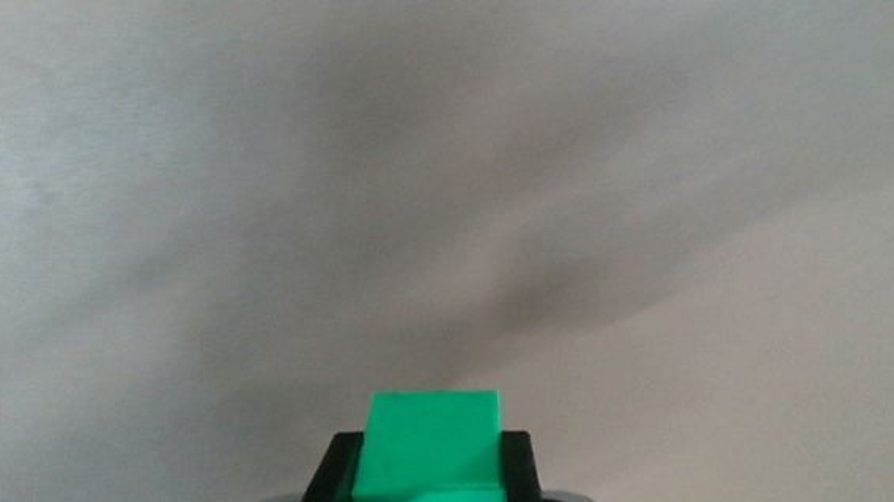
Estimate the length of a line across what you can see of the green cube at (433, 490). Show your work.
Real span ~ 3.4 cm
Edge pixels: (353, 490), (504, 490)
Apparent span = 504 - 353 = 151 px
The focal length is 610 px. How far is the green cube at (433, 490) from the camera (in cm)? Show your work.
Depth = focal length * real span / apparent span = 610 * 3.4 / 151 = 13.7 cm
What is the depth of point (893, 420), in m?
0.25
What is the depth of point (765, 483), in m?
0.26
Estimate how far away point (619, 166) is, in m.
0.19
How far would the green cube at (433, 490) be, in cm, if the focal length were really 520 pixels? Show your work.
Depth = focal length * real span / apparent span = 520 * 3.4 / 151 = 11.7 cm
